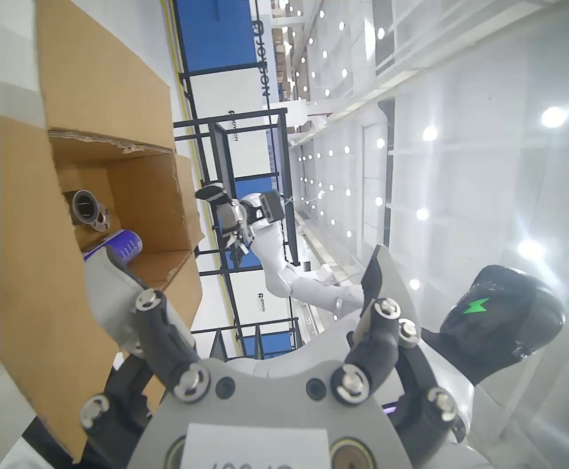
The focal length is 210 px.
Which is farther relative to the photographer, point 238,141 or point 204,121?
point 238,141

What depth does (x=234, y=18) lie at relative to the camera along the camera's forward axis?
2494mm

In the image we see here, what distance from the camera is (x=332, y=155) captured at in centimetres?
584.1

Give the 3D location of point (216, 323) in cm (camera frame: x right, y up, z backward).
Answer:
(-80.2, -122.1, -304.8)

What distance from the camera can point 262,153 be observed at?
3.010 meters

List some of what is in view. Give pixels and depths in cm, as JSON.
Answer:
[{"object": "cylinder", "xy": [86, 208], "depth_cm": 35.9}]

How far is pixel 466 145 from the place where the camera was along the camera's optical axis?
3.568 meters

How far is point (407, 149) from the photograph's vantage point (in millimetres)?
4302

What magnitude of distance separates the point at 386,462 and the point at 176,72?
356.9cm

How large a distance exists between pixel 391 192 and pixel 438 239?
1397 mm

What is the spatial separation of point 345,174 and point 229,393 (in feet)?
20.127

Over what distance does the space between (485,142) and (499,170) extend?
0.581m

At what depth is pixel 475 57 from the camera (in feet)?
10.126

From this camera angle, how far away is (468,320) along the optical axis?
44.5 centimetres

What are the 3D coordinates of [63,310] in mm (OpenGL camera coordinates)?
(-153, -53, -146)

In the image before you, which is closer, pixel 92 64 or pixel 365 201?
pixel 92 64

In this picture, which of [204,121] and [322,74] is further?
[322,74]

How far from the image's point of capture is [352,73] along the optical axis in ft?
13.960
